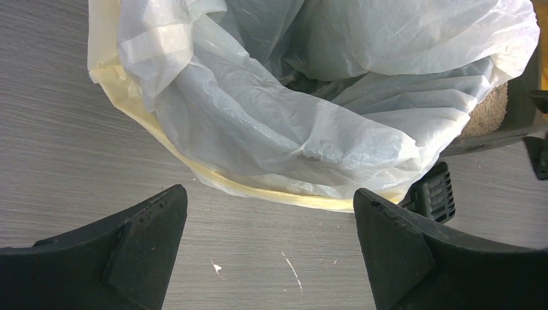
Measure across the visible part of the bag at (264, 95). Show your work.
Actual size ≈ 23.7 cm
Opposite edges: (88, 67), (461, 128)
Apparent size = √((461 - 88)² + (128 - 67)²) = 378 px
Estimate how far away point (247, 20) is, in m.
0.302
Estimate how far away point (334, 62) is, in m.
0.264
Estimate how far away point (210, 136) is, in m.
0.138
